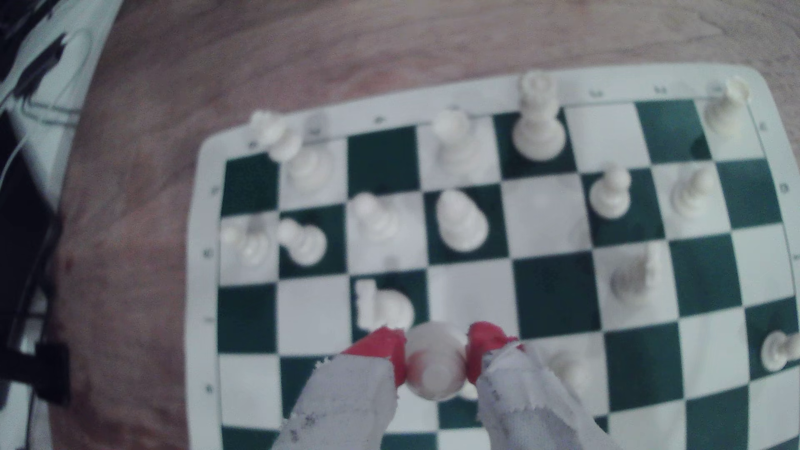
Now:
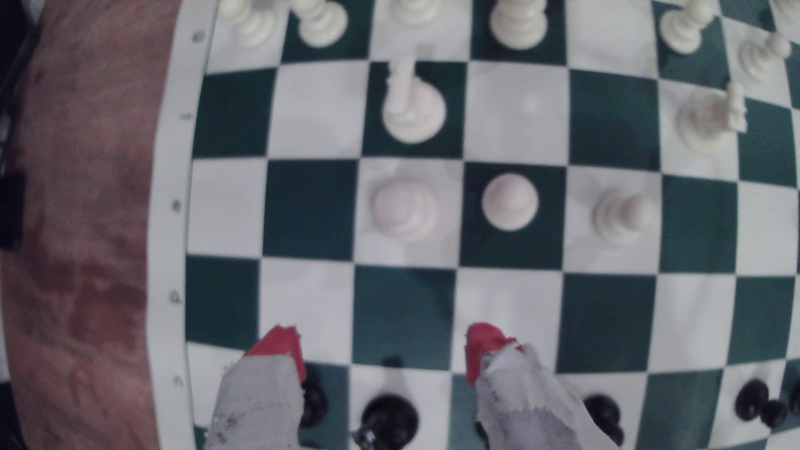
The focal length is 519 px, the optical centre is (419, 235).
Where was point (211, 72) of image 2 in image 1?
[224, 285]
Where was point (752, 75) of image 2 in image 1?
[684, 215]
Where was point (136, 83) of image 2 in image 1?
[161, 286]
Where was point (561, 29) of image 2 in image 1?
[503, 223]
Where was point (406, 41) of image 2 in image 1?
[377, 254]
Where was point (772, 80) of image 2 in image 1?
[706, 211]
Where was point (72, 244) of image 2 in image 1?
[121, 413]
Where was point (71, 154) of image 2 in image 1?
[111, 339]
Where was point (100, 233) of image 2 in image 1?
[146, 407]
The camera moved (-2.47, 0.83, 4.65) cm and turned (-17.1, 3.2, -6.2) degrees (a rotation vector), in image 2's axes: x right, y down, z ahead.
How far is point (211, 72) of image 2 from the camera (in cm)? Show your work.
In image 1: (224, 285)
Lens distortion: too large to triangulate
Depth by eye ≈ 19.1 cm
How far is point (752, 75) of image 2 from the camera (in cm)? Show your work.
In image 1: (684, 215)
Lens distortion: too large to triangulate
Depth by eye ≈ 16.1 cm
